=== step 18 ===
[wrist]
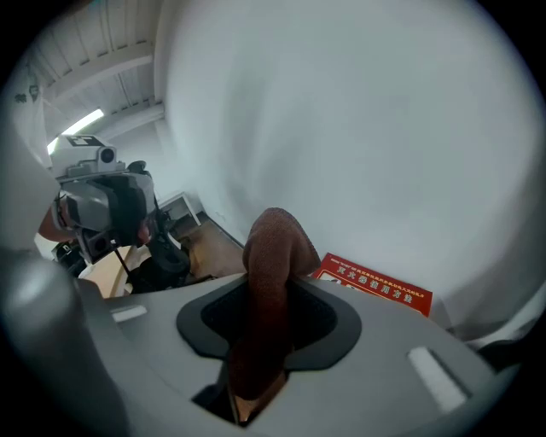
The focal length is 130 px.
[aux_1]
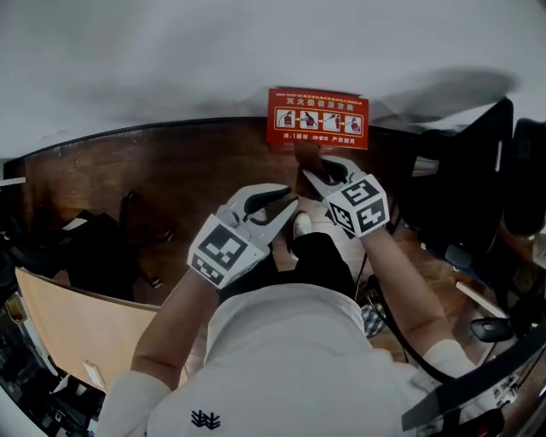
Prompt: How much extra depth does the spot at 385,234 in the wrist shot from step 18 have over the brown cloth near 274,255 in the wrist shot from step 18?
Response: 6.5 inches

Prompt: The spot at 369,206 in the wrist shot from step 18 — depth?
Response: 10.7 inches

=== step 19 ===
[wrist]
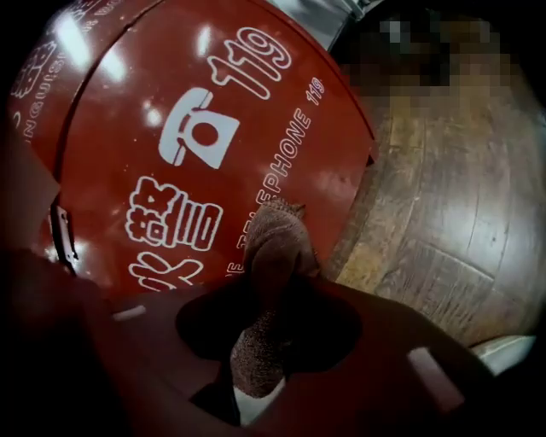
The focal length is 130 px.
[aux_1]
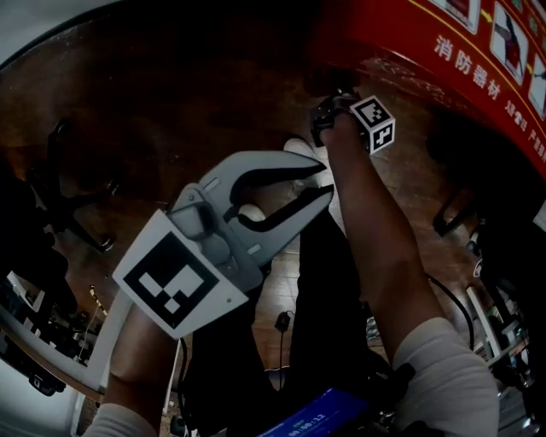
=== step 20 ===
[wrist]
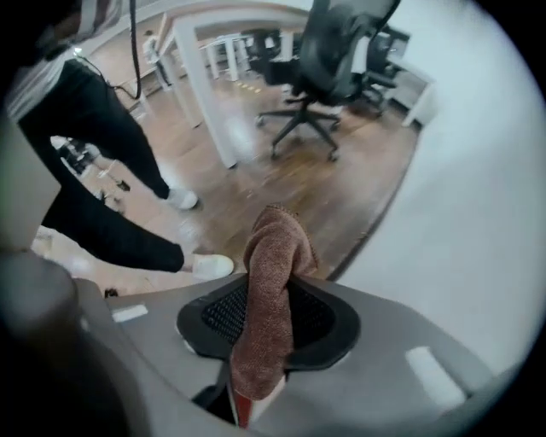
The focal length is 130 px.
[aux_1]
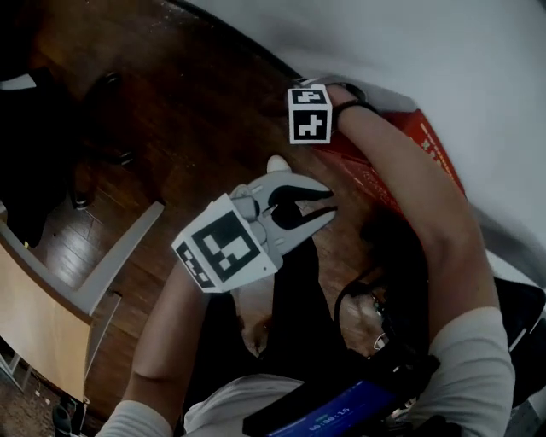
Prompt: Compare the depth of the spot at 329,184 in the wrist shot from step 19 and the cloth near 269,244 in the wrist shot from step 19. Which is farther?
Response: The spot at 329,184 in the wrist shot from step 19

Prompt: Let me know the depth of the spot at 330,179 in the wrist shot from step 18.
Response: 12.6 inches

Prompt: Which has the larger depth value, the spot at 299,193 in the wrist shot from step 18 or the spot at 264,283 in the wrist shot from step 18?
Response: The spot at 299,193 in the wrist shot from step 18

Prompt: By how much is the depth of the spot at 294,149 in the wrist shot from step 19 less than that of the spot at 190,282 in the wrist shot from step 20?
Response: 17.2 inches

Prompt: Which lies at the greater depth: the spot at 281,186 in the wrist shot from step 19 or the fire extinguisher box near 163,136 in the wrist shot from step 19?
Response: The spot at 281,186 in the wrist shot from step 19

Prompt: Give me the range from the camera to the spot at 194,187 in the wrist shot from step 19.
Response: 2.6 inches

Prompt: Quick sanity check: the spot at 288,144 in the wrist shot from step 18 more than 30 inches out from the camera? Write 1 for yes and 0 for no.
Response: 0

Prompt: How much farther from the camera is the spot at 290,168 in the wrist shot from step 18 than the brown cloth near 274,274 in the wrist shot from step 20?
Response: 12.0 inches

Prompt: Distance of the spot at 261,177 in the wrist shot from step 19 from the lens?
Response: 3.4 inches

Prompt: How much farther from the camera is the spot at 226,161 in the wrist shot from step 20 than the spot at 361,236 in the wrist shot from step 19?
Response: 20.9 inches

